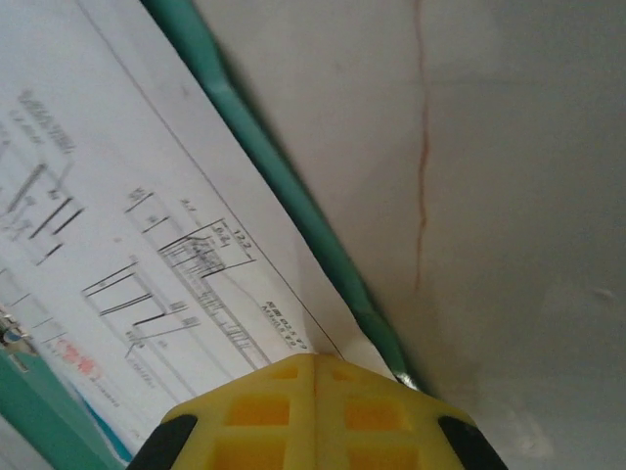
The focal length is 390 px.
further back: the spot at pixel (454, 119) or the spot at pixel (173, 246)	The spot at pixel (173, 246).
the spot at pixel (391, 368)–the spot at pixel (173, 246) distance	5.9cm.
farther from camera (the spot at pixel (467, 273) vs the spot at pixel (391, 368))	The spot at pixel (391, 368).
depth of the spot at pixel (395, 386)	7.3cm.
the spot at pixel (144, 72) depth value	7.0cm.
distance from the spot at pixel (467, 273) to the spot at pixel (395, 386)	2.7cm.
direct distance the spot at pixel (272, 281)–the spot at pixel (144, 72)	4.8cm.
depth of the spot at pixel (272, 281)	8.4cm.
